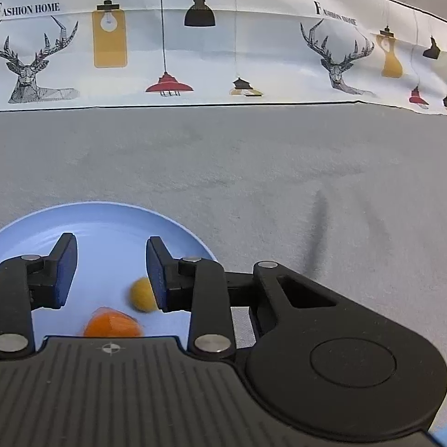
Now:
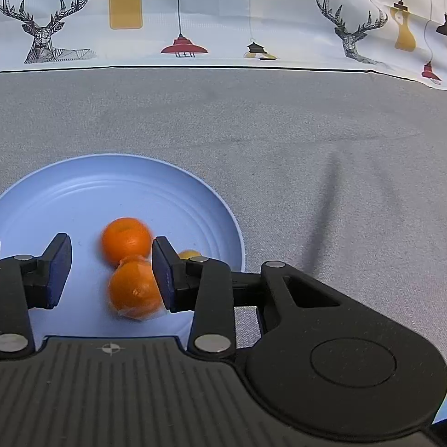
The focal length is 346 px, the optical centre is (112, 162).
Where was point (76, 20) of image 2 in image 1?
[60, 58]
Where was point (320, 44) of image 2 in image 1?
[306, 77]
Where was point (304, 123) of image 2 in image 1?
[291, 162]
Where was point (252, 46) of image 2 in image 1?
[238, 82]
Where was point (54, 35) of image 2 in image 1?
[38, 74]
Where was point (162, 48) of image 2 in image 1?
[146, 87]
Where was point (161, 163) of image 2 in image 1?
[144, 212]
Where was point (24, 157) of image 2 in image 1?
[6, 203]
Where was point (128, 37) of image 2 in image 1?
[113, 76]
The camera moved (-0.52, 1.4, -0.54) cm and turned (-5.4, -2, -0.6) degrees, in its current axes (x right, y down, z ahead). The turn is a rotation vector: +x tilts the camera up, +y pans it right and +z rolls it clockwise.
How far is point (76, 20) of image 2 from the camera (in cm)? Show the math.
Match in image 1: (60, 58)
Lens distortion: too large to triangulate
Estimated depth: about 60.8 cm
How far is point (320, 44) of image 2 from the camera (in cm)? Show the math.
Match in image 1: (306, 77)
Lens distortion: too large to triangulate
Estimated depth: about 56.3 cm
